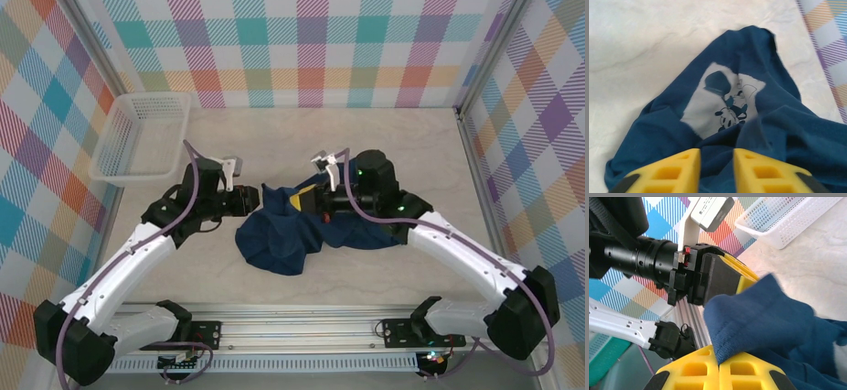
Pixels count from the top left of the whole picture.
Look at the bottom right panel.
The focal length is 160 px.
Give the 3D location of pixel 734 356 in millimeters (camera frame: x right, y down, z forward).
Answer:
(9, 30, 74)

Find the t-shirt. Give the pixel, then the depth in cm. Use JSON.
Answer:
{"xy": [762, 317], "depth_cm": 9.6}

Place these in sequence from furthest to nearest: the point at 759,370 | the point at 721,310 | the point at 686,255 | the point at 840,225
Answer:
the point at 840,225 > the point at 686,255 > the point at 721,310 > the point at 759,370

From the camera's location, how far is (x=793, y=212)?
1.405 ft

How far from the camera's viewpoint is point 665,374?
0.060 m

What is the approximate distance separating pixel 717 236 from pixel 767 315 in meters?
0.613

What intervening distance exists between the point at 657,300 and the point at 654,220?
339 mm

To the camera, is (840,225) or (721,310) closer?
(721,310)

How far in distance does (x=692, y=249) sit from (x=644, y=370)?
611 mm

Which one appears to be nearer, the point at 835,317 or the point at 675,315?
the point at 835,317

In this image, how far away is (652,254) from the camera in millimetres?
183

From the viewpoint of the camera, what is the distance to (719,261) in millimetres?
161

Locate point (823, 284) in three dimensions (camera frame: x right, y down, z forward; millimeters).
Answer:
(254, -22, 372)

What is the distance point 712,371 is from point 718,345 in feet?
0.047

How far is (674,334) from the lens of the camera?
43.6 centimetres

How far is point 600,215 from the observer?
14.6 cm

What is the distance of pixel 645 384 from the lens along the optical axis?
0.553 metres

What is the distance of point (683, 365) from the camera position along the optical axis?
6.7 cm
